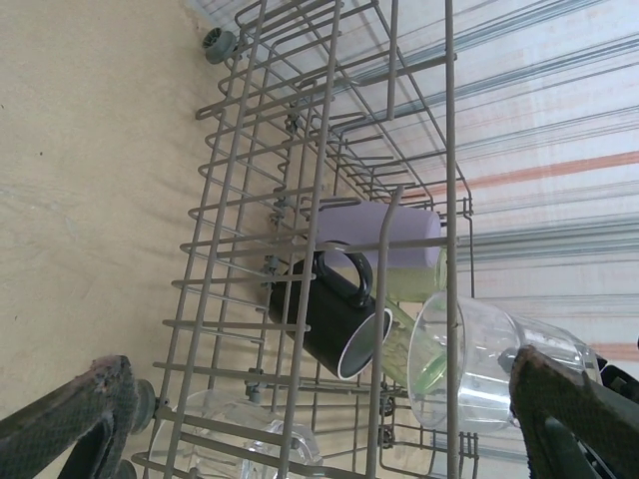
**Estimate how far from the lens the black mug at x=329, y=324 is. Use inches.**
Close to 13.6 in.

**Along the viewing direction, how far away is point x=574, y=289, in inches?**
Looks like 34.4 in.

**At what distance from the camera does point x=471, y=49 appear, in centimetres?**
It's 45.9 cm away.

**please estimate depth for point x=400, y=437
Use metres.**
Its depth is about 0.720 m.

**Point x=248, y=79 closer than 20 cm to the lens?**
no

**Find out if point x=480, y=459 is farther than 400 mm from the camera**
yes

